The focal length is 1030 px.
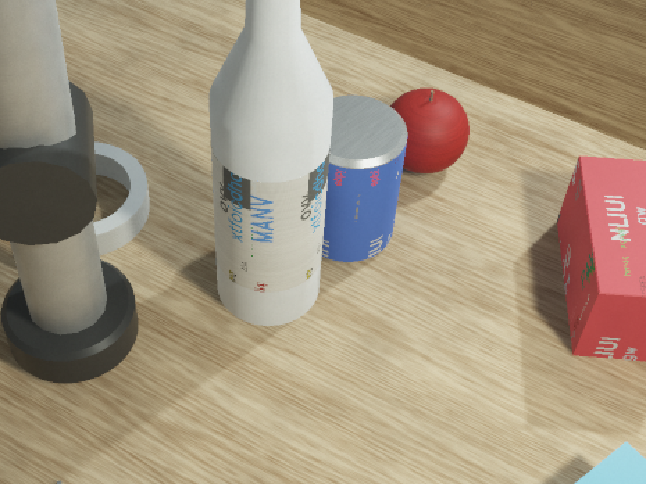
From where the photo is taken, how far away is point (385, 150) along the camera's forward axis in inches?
27.92

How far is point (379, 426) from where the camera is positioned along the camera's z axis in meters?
0.694

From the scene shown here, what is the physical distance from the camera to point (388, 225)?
2.527 feet

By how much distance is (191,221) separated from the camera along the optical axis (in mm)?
804

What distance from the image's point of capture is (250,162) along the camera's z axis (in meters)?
0.618

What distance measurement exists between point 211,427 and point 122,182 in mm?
236

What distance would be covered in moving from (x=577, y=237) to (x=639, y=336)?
0.278ft

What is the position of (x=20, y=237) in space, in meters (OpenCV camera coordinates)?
(-0.175, -0.002, 0.592)

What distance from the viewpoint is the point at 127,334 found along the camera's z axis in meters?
0.703

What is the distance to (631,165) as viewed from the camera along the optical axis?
0.763 metres

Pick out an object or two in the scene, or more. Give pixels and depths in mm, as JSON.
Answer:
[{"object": "box", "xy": [625, 261], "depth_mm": 702}, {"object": "can", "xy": [363, 178], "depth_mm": 710}, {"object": "bottle", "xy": [270, 142], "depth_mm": 603}]

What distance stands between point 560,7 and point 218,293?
151.8 centimetres

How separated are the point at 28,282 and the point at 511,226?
1.237 ft

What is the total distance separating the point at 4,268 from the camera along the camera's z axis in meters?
0.765

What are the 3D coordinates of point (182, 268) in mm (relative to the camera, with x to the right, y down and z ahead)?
(-106, 20, 774)
